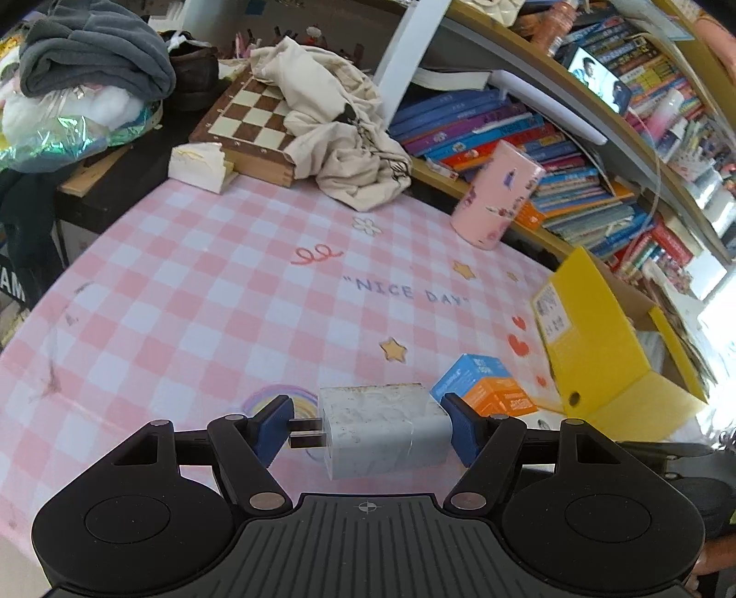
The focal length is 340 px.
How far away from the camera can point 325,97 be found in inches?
14.13

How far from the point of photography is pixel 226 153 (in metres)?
0.363

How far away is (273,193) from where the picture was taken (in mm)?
394

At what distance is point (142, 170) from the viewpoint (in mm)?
304

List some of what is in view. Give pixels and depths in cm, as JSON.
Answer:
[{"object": "chessboard box", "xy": [249, 124], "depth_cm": 37.0}, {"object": "cream garment", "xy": [341, 134], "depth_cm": 39.2}, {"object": "small white carton", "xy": [198, 161], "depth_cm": 32.9}, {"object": "scuffed white plug adapter", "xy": [384, 430], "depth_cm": 12.3}]

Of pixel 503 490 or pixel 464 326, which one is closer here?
pixel 503 490

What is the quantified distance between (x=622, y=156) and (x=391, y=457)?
2.861 feet

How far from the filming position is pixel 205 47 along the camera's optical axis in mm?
324

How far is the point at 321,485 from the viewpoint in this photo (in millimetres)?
200

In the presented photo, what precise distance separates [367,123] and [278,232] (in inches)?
8.25

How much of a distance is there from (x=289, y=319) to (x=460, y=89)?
0.456 metres

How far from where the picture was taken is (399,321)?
0.330 metres

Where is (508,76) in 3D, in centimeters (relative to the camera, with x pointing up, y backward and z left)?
(35.2, -38.2, -20.2)

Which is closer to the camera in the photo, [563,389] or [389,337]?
[389,337]

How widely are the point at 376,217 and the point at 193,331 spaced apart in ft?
0.977

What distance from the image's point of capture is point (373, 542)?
4.9 cm

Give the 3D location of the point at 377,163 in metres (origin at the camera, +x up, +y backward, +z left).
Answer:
(0.211, -0.439, -0.010)

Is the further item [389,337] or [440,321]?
[440,321]
